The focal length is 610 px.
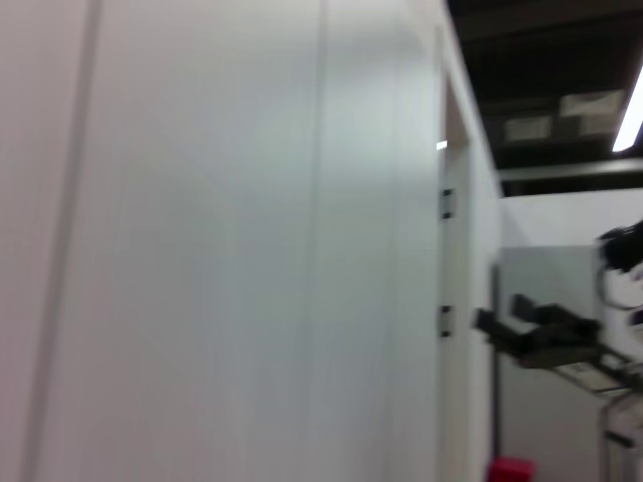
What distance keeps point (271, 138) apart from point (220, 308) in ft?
0.64

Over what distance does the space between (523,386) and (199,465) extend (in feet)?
9.27

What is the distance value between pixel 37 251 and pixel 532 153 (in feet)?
13.83

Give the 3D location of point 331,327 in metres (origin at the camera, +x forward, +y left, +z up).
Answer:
(0.755, -0.020, -0.104)

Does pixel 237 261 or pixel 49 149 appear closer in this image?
pixel 49 149

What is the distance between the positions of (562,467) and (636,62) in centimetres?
226.2

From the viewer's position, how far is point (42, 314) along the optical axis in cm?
34.3

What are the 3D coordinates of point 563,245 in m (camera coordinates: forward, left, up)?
(2.758, -1.110, -0.008)

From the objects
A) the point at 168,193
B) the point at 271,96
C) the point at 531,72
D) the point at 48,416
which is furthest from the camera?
the point at 531,72

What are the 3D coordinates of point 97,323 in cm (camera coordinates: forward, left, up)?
(38.2, 13.4, -5.0)

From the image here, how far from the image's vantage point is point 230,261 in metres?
0.54

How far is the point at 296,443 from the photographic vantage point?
64.6 centimetres

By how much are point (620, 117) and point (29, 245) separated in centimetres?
408.1

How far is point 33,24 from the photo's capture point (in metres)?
0.35

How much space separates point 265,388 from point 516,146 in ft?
12.89

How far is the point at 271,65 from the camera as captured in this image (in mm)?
628

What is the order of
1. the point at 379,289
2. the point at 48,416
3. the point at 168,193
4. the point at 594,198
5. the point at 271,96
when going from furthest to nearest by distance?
the point at 594,198 > the point at 379,289 > the point at 271,96 > the point at 168,193 > the point at 48,416

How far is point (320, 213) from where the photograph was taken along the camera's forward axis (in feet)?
2.42

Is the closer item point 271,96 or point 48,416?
point 48,416

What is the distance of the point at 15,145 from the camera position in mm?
338

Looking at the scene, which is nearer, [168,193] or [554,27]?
[168,193]

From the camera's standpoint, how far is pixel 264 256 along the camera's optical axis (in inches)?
23.53

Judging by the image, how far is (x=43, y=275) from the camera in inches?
13.58
